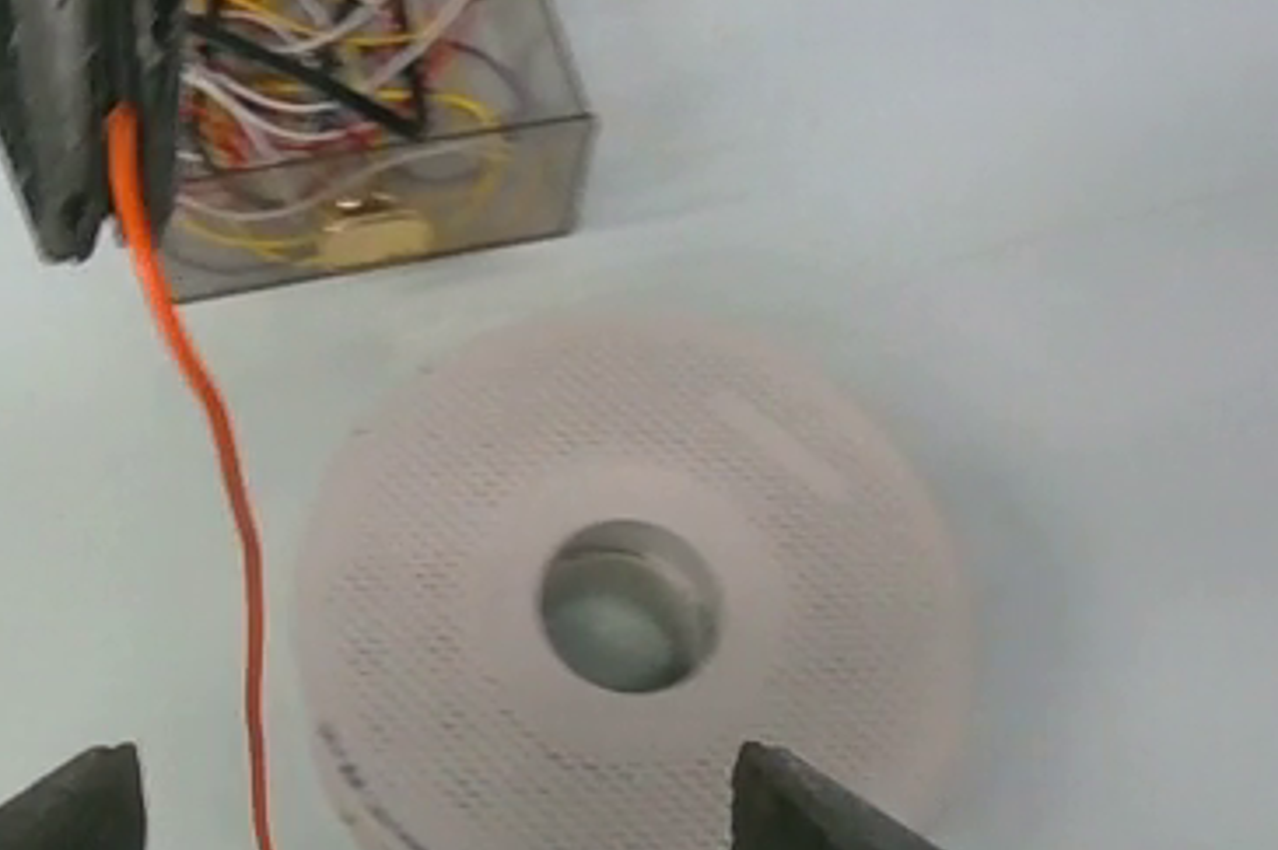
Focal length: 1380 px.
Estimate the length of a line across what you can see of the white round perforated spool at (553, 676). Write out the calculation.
Actual span ≈ 20.2 cm
Endpoints: (343, 819), (891, 447)
Apparent span = √((891 - 343)² + (819 - 447)²) = 662 px
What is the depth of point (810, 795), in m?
0.12
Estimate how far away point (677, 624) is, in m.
0.44
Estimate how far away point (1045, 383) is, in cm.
50.9
